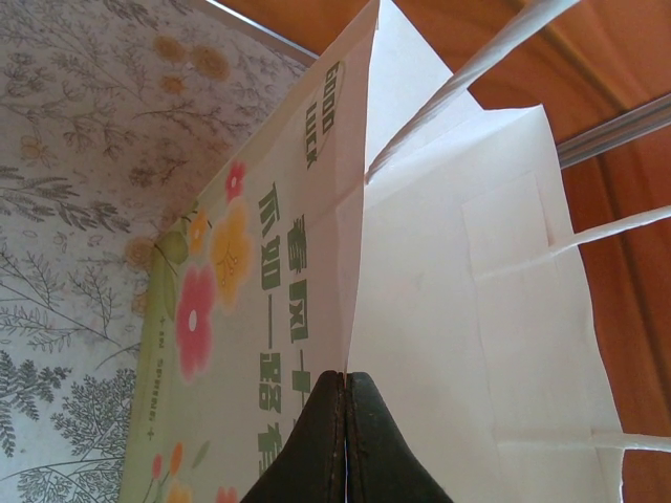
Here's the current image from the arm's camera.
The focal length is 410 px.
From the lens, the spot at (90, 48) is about 336 millimeters away.
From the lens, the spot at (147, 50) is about 368 millimeters away.
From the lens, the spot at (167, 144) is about 355 millimeters away.
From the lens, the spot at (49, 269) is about 276 millimeters away.
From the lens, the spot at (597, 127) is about 711 millimeters away.
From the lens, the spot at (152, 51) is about 371 millimeters away.
